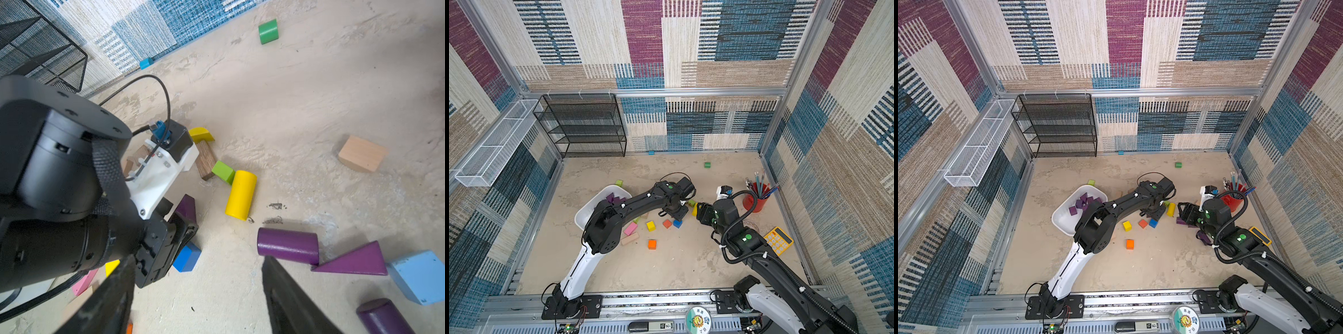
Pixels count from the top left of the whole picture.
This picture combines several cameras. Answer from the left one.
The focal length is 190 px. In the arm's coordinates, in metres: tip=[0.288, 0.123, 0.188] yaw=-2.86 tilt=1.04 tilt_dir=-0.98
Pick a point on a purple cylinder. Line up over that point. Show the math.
Purple cylinder: at (288, 245)
Spot straight below the gripper: (267, 273)
Gap right in the image ≈ 0.030 m
Gap up in the image ≈ 0.025 m
Image right, in the arm's axes = (cos(yaw), sin(yaw)) = (cos(-2.86), sin(-2.86)) = (-0.961, -0.278)
Image up, in the arm's axes = (-sin(yaw), cos(yaw)) = (0.278, -0.961)
Move = gap right × image right + gap up × image up = 0.030 × (-0.961, -0.278) + 0.025 × (0.278, -0.961) = (-0.022, -0.032) m
Goal = tip + move = (0.288, 0.123) + (-0.022, -0.032) = (0.266, 0.091) m
Distance to move = √((-0.022)² + (-0.032)²) = 0.039 m
Lined up before the move (within 0.02 m)? 0.039 ≥ 0.02, so no
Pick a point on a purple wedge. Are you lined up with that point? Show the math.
Purple wedge: at (356, 260)
Spot straight below the gripper: (267, 273)
Gap right in the image ≈ 0.085 m
Gap up in the image ≈ 0.011 m
Image right, in the arm's axes = (cos(yaw), sin(yaw)) = (cos(-2.86), sin(-2.86)) = (-0.961, -0.278)
Image up, in the arm's axes = (-sin(yaw), cos(yaw)) = (0.278, -0.961)
Move = gap right × image right + gap up × image up = 0.085 × (-0.961, -0.278) + 0.011 × (0.278, -0.961) = (-0.079, -0.034) m
Goal = tip + move = (0.288, 0.123) + (-0.079, -0.034) = (0.209, 0.089) m
Distance to move = √((-0.079)² + (-0.034)²) = 0.086 m
Lined up (within 0.02 m)? 0.086 ≥ 0.02, so no
